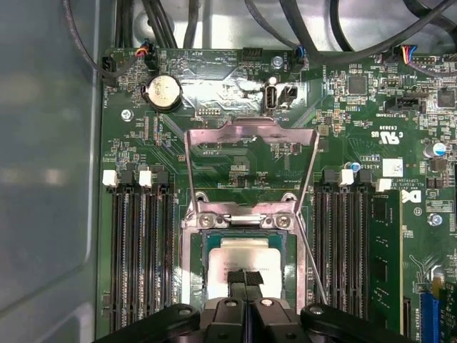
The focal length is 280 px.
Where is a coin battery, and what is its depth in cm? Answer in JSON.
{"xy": [163, 93], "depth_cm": 17.4}
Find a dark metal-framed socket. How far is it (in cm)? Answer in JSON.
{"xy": [191, 250], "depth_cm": 17.4}
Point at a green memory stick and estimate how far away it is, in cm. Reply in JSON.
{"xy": [385, 250], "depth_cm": 15.5}
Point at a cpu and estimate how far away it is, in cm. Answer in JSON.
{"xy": [246, 256], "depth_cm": 16.8}
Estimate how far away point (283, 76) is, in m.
0.18
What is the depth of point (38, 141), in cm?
12.2
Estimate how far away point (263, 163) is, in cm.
17.9
